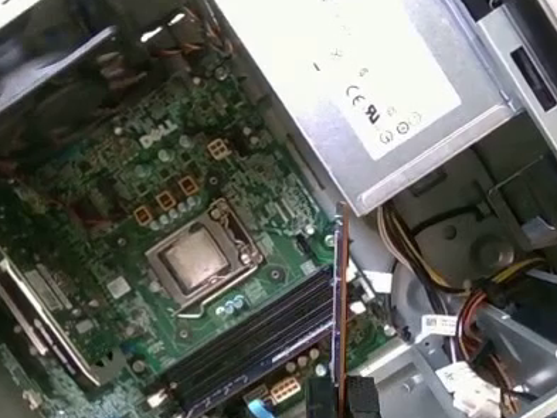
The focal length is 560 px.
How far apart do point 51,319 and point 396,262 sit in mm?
217

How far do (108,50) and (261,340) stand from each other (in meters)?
0.208

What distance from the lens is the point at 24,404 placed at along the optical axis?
15.08 inches

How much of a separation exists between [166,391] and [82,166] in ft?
0.527

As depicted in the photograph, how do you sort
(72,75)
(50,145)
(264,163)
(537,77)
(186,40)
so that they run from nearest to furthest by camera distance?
(537,77), (72,75), (50,145), (186,40), (264,163)

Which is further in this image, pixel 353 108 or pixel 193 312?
pixel 193 312

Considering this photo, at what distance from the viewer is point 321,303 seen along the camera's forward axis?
36.8 cm

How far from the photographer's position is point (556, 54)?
21.3cm

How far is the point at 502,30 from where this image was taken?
217 mm

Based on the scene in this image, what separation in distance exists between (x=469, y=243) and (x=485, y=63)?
0.585 feet

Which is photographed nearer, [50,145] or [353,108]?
[353,108]

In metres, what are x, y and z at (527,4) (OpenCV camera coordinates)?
(0.094, -0.077, 0.213)

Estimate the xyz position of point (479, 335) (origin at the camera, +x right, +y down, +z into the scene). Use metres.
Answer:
(0.129, 0.081, 0.351)

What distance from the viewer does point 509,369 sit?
35.4 cm

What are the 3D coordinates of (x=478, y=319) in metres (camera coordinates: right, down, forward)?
(0.126, 0.069, 0.344)

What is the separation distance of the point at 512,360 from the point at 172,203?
0.237 metres

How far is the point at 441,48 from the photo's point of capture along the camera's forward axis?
0.228 meters

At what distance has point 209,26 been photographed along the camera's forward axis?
31.0 cm

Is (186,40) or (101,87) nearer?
(101,87)

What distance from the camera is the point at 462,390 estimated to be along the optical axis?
258 mm

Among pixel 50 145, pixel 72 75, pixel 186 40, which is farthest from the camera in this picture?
pixel 186 40

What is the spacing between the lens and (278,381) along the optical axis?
36.8 centimetres

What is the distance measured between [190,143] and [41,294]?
0.428 ft
